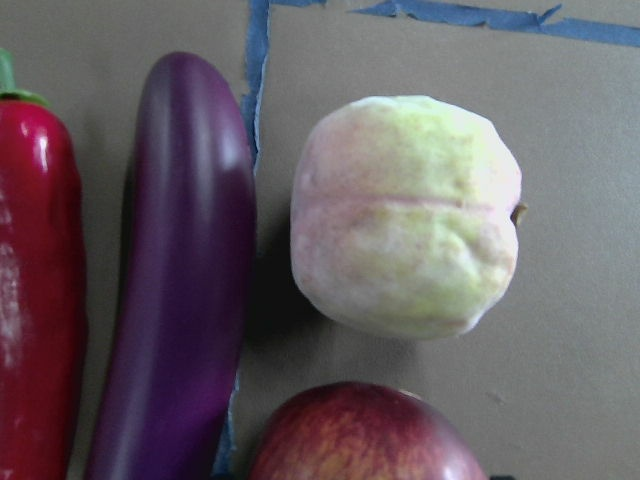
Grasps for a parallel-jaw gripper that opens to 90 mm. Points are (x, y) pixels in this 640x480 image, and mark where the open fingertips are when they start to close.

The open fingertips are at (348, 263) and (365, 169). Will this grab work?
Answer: No

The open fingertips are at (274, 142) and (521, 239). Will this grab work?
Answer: Yes

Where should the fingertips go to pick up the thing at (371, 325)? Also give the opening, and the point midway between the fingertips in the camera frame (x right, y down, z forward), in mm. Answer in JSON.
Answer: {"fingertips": [[320, 109], [461, 343]], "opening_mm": 90, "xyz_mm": [23, -5, 153]}

